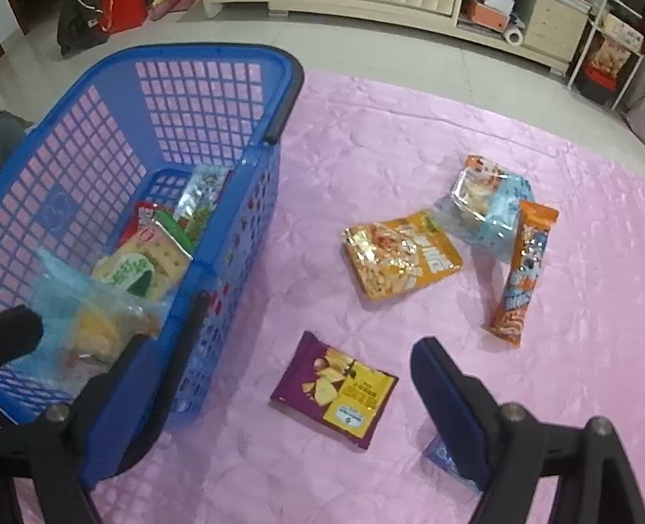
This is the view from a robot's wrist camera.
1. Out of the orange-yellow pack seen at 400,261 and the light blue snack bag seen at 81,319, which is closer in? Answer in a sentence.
Of the orange-yellow pack seen at 400,261 and the light blue snack bag seen at 81,319, the lower depth value goes to the light blue snack bag.
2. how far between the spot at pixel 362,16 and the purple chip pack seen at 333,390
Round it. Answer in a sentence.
The distance separating the spot at pixel 362,16 and the purple chip pack seen at 333,390 is roughly 150 centimeters.
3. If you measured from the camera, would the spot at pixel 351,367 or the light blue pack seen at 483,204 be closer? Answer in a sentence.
Weighing the spot at pixel 351,367 against the light blue pack seen at 483,204 for camera distance, the nearer is the spot at pixel 351,367.
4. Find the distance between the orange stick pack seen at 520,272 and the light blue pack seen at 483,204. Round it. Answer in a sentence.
A string stretched from the orange stick pack seen at 520,272 to the light blue pack seen at 483,204 would measure 7 centimeters.
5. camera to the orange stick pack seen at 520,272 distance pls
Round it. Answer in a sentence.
By my estimate, the orange stick pack seen at 520,272 is 23 centimeters from the camera.
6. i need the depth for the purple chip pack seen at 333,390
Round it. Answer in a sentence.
The depth of the purple chip pack seen at 333,390 is 22 centimeters.
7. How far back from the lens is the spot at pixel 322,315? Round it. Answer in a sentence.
The depth at the spot at pixel 322,315 is 25 centimeters.
